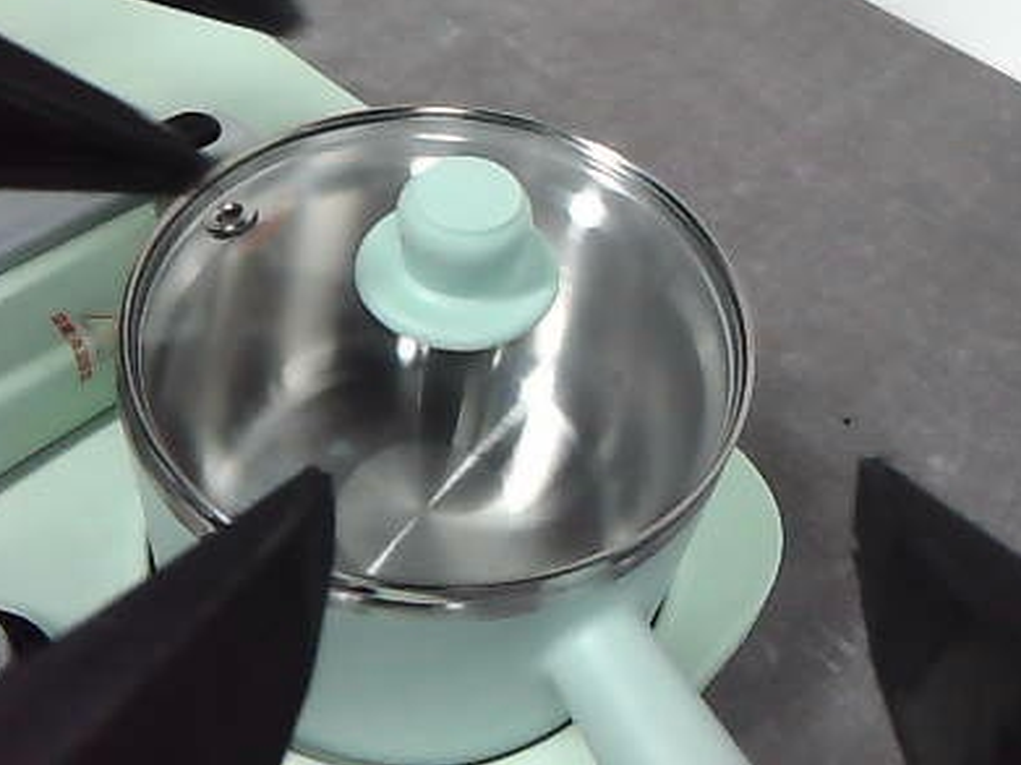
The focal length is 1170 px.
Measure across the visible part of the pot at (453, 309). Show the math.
Actual span ≈ 17.8 cm
Edge pixels: (407, 111), (478, 757)
Apparent span = √((478 − 407)² + (757 − 111)²) = 650 px
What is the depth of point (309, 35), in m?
0.616
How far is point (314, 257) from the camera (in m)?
0.350
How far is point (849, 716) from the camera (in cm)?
39.5
